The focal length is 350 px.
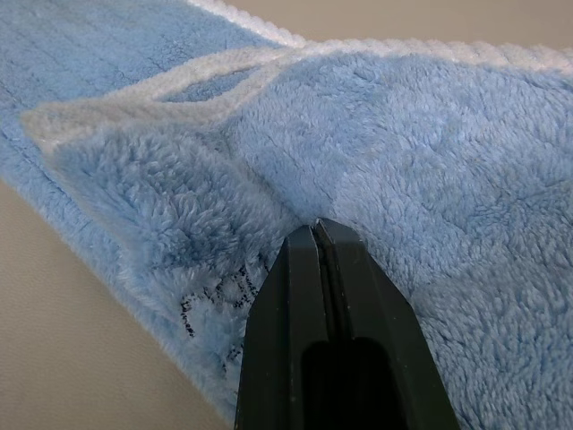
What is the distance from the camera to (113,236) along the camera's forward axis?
0.080 m

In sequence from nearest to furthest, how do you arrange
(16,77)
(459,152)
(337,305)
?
(337,305), (459,152), (16,77)

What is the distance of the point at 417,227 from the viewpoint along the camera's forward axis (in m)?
0.088

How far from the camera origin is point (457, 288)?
79mm

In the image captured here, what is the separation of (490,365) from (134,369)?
3.17 inches

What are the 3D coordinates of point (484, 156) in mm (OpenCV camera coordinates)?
(52, -15, 90)

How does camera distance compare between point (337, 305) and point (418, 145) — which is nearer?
point (337, 305)

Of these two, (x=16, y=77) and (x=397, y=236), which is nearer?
(x=397, y=236)

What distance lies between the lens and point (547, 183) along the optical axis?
82 mm

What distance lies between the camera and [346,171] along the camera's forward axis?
0.098 metres

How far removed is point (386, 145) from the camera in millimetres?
98

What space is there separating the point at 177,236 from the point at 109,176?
0.018 metres

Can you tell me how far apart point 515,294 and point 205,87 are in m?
0.105

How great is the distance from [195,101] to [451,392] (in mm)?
103

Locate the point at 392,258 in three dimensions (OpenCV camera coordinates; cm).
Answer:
(2.7, 1.0, 8.6)

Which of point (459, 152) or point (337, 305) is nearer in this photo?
point (337, 305)

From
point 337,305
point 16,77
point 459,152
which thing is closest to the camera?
point 337,305

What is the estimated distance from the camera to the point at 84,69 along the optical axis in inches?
5.04

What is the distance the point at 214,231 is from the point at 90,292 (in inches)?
1.74

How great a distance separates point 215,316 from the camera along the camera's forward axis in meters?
0.078

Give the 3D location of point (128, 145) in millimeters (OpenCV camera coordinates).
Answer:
(-31, -14, 72)

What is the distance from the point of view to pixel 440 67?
10.6 centimetres

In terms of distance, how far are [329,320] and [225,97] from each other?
0.258ft
